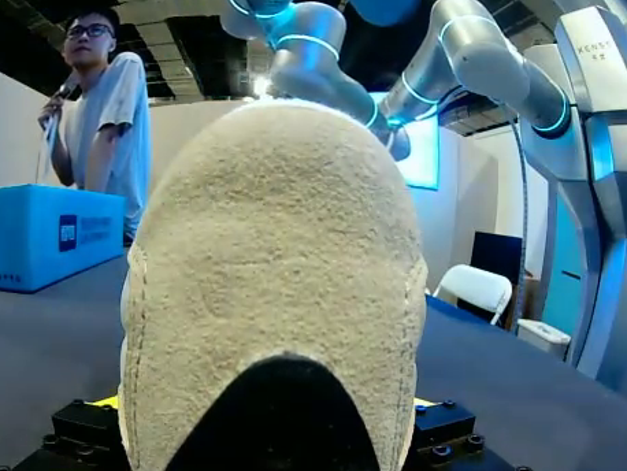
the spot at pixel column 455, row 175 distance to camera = 238.2 centimeters.
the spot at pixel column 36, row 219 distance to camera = 23.6 centimeters.
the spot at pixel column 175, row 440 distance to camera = 4.2 centimeters.
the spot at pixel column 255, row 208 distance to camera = 5.5 centimeters.
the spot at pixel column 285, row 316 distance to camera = 5.2 centimeters.
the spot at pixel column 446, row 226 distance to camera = 235.6 centimeters.
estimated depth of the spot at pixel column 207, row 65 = 379.5 centimeters.
